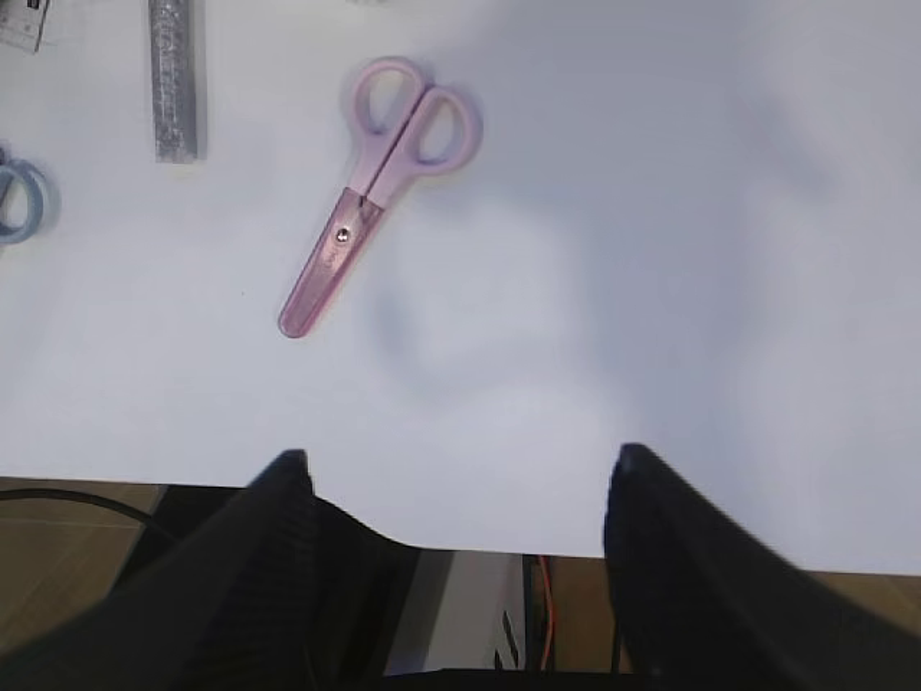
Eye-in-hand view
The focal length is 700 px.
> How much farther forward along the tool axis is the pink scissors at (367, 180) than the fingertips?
about 18.4 cm
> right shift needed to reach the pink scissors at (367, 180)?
no
